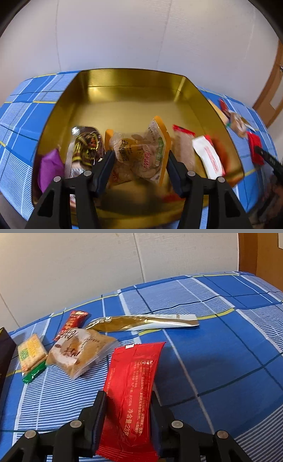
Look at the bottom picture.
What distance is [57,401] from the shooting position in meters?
0.15

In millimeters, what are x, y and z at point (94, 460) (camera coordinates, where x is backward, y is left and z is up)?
(-98, 37, -95)

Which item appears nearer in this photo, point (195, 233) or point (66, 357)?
point (66, 357)

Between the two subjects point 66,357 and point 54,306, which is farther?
point 54,306

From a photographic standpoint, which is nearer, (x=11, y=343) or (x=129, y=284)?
(x=11, y=343)

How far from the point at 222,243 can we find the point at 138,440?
1.782ft

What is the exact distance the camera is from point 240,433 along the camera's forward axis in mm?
94

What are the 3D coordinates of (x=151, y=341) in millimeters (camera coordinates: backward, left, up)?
(-194, -13, 7)

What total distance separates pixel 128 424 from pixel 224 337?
0.524 feet

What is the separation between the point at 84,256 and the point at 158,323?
10.47 inches

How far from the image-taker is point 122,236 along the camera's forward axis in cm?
29.7

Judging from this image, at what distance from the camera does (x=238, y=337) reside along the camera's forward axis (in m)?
0.17

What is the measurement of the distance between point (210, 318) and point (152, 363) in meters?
0.14

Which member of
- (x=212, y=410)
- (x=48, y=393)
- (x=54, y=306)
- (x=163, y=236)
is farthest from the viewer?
(x=54, y=306)

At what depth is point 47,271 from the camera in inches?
11.50

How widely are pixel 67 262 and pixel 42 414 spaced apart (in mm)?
338

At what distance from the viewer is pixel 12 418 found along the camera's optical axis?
0.13m

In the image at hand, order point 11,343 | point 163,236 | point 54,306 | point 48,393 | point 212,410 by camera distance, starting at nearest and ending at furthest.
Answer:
point 212,410 → point 48,393 → point 11,343 → point 163,236 → point 54,306

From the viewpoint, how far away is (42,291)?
0.32m

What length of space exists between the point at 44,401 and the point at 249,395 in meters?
0.23

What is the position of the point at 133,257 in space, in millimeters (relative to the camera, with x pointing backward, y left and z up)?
(-338, 15, 229)

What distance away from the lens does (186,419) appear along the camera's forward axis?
116 millimetres

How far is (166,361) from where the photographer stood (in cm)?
16.7
